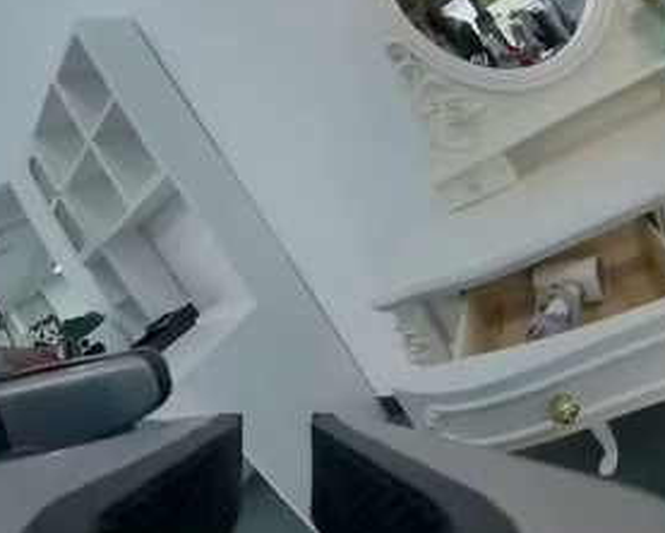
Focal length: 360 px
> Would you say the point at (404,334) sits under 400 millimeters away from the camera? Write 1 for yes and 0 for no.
0
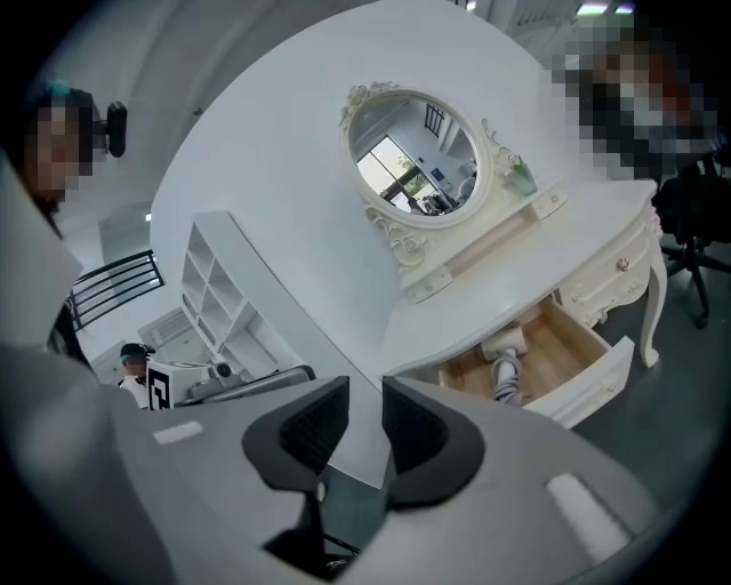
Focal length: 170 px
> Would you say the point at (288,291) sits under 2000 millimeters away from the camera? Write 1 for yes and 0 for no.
1
